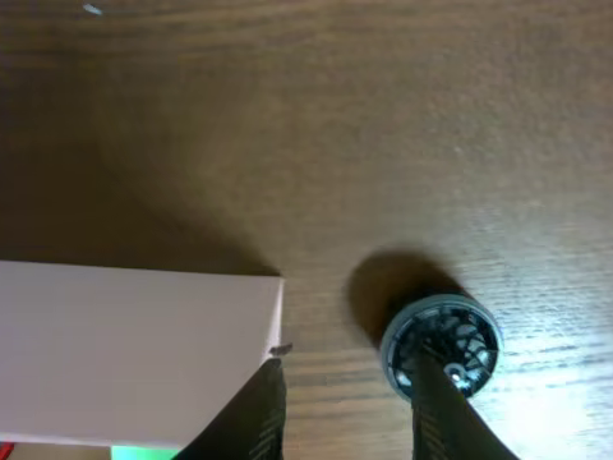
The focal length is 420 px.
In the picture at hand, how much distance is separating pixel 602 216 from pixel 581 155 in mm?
30

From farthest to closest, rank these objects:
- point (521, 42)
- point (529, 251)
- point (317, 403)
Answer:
point (317, 403) → point (529, 251) → point (521, 42)

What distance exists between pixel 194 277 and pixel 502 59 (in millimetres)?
157

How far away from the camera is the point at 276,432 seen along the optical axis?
8.4 centimetres

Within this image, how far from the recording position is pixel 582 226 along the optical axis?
0.176 meters

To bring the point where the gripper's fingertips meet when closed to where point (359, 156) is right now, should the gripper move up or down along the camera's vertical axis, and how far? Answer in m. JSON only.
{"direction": "up", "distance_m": 0.065}

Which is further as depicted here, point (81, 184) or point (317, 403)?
point (317, 403)

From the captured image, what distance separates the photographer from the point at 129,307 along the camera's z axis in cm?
16.1

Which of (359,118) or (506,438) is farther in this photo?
(506,438)

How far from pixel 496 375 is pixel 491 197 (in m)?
0.088

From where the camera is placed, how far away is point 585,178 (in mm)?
171

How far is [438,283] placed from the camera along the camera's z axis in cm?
18.4

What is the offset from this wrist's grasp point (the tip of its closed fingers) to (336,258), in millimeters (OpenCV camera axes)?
(7, -22, 88)

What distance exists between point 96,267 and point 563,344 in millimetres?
218

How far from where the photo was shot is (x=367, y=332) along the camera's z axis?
0.191 metres

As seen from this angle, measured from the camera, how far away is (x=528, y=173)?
17.1cm

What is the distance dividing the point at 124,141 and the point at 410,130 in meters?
0.117

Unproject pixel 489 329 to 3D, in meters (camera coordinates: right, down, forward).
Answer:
(0.075, 0.040, 0.163)

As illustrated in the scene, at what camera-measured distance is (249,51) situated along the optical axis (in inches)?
6.44

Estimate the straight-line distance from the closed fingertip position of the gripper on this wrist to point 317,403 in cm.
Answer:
11.6

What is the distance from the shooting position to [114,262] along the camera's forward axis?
0.186m

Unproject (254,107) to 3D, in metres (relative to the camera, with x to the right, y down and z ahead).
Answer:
(-0.020, -0.049, 0.168)

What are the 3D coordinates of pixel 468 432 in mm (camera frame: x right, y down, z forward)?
(24, 30, 60)

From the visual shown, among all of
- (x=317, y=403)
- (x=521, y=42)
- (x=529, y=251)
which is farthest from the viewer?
(x=317, y=403)

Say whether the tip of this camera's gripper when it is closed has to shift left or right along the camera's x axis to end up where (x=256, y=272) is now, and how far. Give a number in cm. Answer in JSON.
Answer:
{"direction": "left", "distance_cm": 2.9}

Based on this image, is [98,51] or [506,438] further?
[506,438]

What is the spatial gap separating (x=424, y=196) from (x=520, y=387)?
0.359ft
